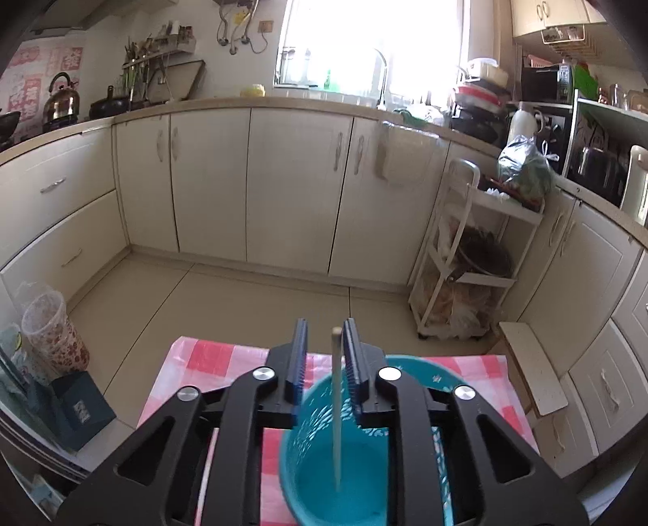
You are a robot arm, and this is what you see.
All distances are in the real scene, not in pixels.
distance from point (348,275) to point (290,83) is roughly 113.3 cm
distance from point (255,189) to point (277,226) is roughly 17.8 cm
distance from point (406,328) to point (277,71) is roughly 151.3 cm
